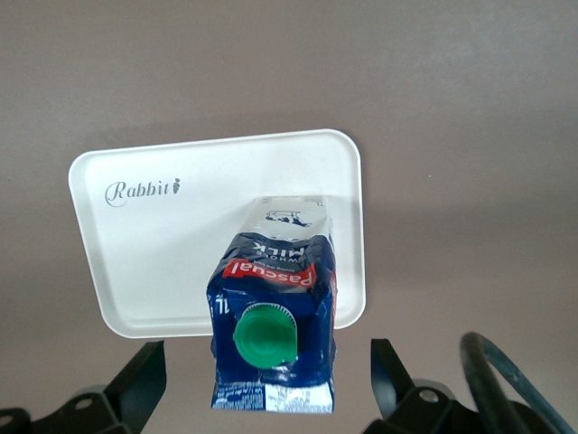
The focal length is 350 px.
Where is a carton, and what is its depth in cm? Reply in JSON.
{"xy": [275, 316], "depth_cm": 17.3}
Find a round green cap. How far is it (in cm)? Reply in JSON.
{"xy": [264, 336], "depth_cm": 17.2}
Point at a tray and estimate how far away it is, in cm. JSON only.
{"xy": [144, 262], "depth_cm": 38.8}
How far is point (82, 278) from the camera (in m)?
0.402
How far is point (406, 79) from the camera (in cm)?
33.2
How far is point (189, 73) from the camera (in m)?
0.341
